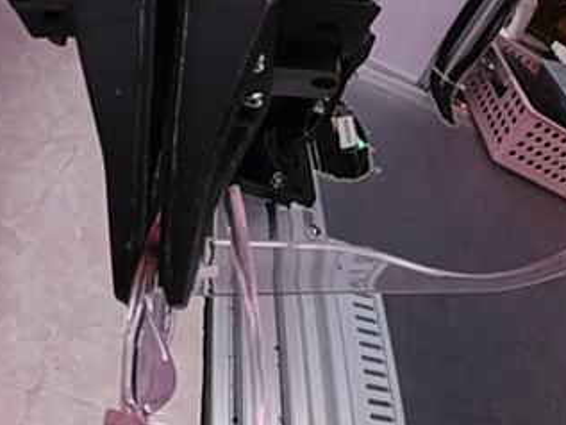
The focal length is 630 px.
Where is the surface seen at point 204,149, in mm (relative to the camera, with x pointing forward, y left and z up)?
(140, 17, 14)

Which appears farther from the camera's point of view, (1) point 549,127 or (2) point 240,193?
(1) point 549,127

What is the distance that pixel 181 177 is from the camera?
14.0 centimetres

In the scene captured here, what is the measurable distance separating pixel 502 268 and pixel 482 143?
0.229 m

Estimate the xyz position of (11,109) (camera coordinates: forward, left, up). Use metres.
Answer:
(0.407, 0.187, 0.073)

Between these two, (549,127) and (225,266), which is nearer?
(225,266)

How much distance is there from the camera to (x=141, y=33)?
0.451ft

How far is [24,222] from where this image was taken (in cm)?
34.7

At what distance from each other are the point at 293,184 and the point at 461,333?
17.1 centimetres

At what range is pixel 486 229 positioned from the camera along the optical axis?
594 mm

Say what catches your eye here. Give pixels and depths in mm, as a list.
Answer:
- pale pink sunglasses (147,390): 132 mm

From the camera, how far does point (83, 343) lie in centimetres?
31.2

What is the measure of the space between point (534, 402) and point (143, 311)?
1.335 feet

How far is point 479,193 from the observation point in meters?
0.639

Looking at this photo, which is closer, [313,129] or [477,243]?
[313,129]

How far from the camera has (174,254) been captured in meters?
0.142

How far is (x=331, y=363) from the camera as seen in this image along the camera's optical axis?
38.2 centimetres

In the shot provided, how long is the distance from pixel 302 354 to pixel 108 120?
0.267m
